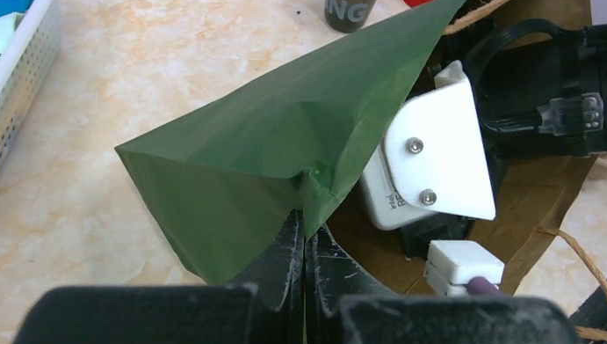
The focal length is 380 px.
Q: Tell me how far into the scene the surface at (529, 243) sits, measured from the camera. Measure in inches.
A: 7.7
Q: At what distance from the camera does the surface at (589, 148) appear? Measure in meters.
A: 0.160
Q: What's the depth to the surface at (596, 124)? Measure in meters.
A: 0.152
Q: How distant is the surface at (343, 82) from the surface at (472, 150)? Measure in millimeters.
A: 50
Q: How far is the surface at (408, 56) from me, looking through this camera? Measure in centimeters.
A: 12.7
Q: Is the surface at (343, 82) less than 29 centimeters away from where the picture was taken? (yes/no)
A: Yes.
